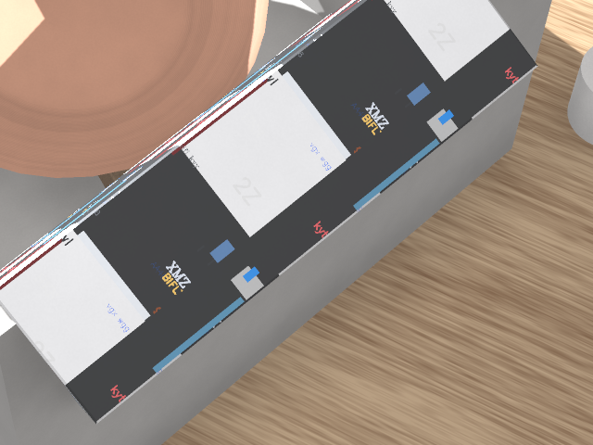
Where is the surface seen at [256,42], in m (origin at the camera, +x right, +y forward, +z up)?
(-0.019, 0.732, 0.085)

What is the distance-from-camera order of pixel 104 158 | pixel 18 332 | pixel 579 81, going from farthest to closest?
pixel 579 81 → pixel 104 158 → pixel 18 332

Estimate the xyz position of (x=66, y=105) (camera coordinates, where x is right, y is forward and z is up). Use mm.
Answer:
(-108, 733, 55)

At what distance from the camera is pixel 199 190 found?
51.8cm

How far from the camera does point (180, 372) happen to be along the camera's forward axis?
63.4 cm

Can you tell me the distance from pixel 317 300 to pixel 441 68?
19.0 cm

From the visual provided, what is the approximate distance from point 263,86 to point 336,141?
31mm

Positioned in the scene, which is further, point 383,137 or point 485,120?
point 485,120

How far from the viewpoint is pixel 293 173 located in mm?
525

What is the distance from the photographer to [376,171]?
531 mm

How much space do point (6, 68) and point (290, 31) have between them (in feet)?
0.494

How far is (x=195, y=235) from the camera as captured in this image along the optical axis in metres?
0.518

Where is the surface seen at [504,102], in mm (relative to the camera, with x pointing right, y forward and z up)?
(96, 719, 55)

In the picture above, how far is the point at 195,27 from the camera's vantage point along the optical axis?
0.747 metres

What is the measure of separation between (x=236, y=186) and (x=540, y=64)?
323 mm

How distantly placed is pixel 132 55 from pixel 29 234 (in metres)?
0.099

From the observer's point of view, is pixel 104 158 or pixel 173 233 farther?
pixel 104 158

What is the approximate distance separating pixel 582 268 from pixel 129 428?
0.767ft

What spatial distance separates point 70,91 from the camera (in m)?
0.735

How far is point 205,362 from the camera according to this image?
0.647 m

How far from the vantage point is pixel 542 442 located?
0.679 m

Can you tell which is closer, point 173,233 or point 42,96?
point 173,233

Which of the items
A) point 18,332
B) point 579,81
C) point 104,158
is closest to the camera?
point 18,332
